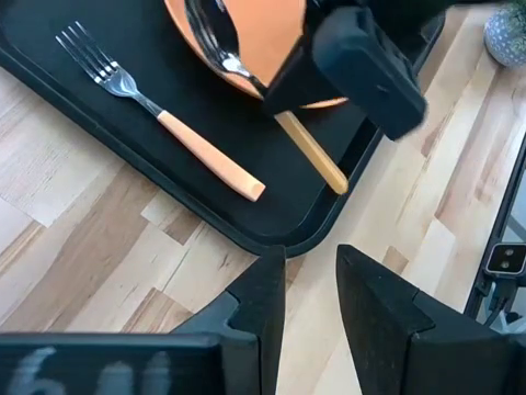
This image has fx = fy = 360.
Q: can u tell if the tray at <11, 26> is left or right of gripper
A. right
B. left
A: B.
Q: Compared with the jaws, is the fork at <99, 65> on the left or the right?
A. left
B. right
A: A.
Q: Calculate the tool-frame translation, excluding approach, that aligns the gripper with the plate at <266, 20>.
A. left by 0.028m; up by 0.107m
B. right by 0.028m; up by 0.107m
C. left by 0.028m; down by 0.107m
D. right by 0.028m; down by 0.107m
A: A.
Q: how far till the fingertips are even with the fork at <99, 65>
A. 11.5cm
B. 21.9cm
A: B.
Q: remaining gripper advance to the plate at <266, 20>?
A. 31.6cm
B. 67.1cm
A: A.
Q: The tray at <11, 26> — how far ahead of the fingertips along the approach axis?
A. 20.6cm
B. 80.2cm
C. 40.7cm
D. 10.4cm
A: A.
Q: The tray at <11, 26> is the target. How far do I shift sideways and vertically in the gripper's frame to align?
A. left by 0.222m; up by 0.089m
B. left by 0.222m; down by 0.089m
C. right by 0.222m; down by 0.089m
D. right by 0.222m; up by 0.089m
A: A.
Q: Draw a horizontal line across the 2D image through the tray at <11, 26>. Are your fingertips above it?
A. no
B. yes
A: A.
